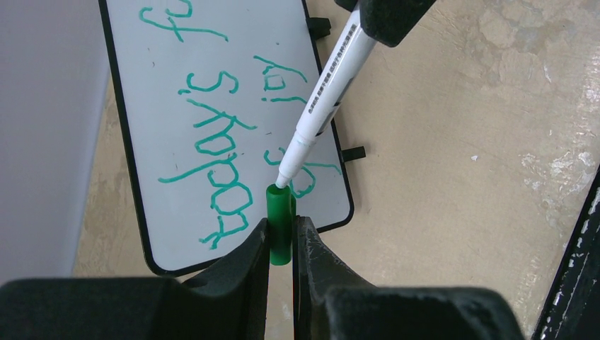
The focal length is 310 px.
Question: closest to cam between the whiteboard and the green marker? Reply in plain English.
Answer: The green marker is nearer the lens.

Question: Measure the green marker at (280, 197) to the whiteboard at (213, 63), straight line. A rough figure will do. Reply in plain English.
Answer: I'd say 8 in.

